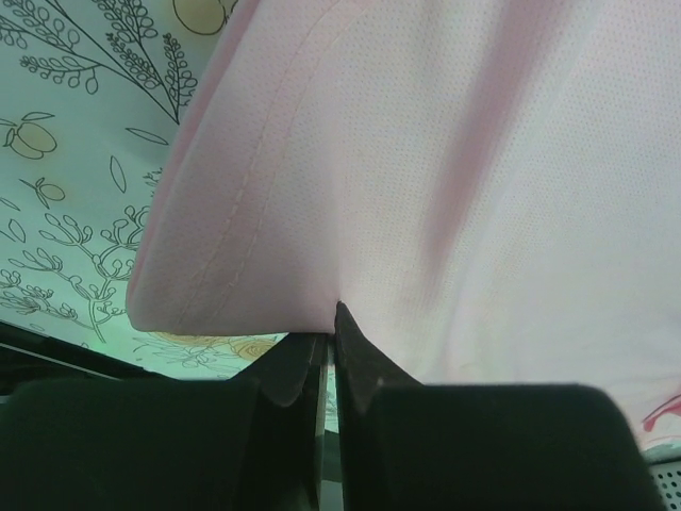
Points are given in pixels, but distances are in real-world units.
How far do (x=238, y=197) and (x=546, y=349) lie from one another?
203 mm

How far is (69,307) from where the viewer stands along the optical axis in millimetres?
178

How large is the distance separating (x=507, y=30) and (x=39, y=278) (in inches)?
7.04

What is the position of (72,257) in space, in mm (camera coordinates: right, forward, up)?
(-96, 153, 1)

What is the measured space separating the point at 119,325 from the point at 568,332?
22.6cm

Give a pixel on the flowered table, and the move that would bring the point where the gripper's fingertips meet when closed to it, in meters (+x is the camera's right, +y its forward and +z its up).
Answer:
(64, 160), offset (-0.076, -0.030, 0.047)

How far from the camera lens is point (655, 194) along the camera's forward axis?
144 mm

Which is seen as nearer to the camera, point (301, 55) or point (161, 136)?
point (301, 55)

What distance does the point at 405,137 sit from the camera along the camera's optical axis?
11.2cm

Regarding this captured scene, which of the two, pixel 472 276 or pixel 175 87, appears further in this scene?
pixel 472 276

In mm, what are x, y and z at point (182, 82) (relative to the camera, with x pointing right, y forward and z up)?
(-38, 104, 44)

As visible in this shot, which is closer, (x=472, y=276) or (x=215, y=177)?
(x=215, y=177)

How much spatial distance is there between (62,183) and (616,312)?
0.247m

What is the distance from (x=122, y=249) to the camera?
152 millimetres

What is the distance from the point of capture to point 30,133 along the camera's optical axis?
4.41 inches

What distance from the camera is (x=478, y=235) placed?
0.145m

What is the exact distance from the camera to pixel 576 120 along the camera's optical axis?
0.386 feet

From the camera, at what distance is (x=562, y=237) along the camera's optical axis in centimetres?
15.8
